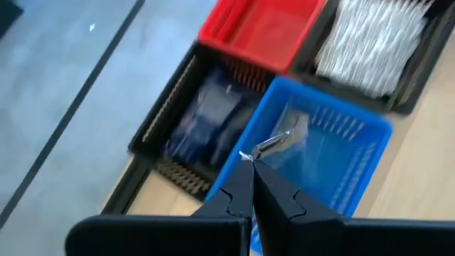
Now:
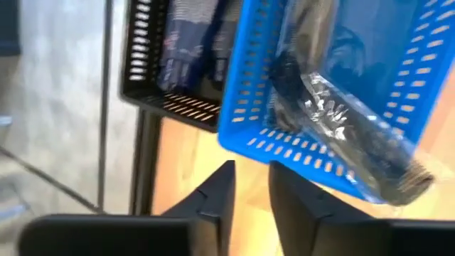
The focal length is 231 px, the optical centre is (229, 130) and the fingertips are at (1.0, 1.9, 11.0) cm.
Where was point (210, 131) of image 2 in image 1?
[189, 198]
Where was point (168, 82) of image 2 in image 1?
[176, 151]
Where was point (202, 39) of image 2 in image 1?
[210, 133]
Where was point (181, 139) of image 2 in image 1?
[158, 197]
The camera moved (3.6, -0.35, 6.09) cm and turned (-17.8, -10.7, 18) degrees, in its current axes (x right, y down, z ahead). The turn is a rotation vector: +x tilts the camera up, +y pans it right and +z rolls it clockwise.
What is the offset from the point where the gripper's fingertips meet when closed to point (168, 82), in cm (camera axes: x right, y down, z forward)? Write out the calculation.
Match in image 1: (176, 151)
Lens distortion: small
Without the rotation = (176, 151) rotated by (17.8, 10.7, -18) degrees = (217, 88)
Disparity in x = 217 − 168 = 49 px
Pixels from centre = 217 − 229 = -12 px
Depth = (focal length × move right − pixels from centre × move ahead) / disparity = (231 × 3.6 − (-12) × 6.09) / 49 = (831.6 − (-73.08)) / 49 = 904.68 / 49 = 18.5 cm
Right of the camera = (x − centre x) × depth / focal length = (168 − 229) × 18.5 / 231 = -4.9 cm
Down from the camera = (y − centre y) × depth / focal length = (82 − 130) × 18.5 / 231 = -3.8 cm
Offset = (right, down, depth) − fingertips = (-4.9, -3.8, 18.5) − (1.0, 1.9, 11.0) = (-5.9, -5.7, 7.5) cm
Would the fingertips close on that exact spot? no
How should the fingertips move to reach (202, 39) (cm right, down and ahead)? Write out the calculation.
Match in image 1: (210, 133)
Lens distortion: small
Without the rotation = (210, 133) rotated by (17.8, 10.7, -18) degrees = (243, 59)
Disparity in x = 243 − 202 = 41 px
Pixels from centre = 243 − 229 = 14 px
Depth = (focal length × move right − pixels from centre × move ahead) / disparity = (231 × 3.6 − 14 × 6.09) / 41 = (831.6 − 85.26) / 41 = 746.34 / 41 = 18.2 cm
Right of the camera = (x − centre x) × depth / focal length = (202 − 229) × 18.2 / 231 = -2.1 cm
Down from the camera = (y − centre y) × depth / focal length = (39 − 130) × 18.2 / 231 = -7.2 cm
Offset = (right, down, depth) − fingertips = (-2.1, -7.2, 18.2) − (1.0, 1.9, 11.0) = (-3.1, -9.1, 7.2) cm
Would the fingertips close on that exact spot? no
